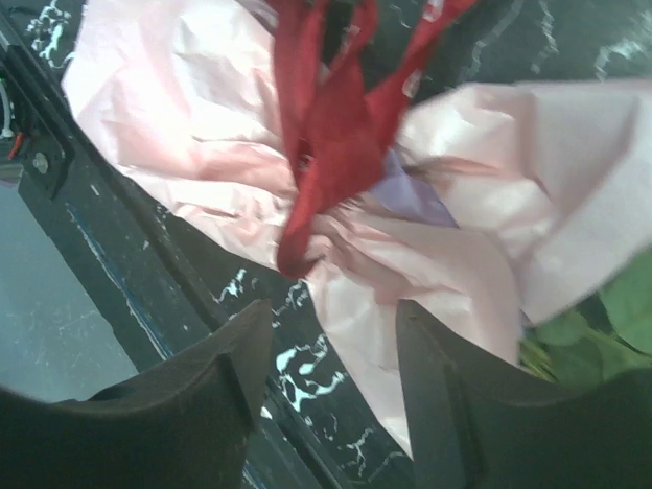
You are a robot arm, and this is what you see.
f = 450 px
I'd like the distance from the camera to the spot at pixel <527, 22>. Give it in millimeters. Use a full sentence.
Along the camera's viewing axis, the spot at pixel <527, 22> is 188mm out.
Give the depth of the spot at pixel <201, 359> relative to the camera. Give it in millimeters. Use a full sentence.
The depth of the spot at pixel <201, 359> is 92mm.
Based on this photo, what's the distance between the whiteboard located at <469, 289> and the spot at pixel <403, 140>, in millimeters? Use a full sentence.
This image doesn't seem to have a whiteboard in it.
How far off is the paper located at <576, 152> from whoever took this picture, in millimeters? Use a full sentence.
From the viewpoint of this photo, the paper located at <576, 152> is 141mm away.
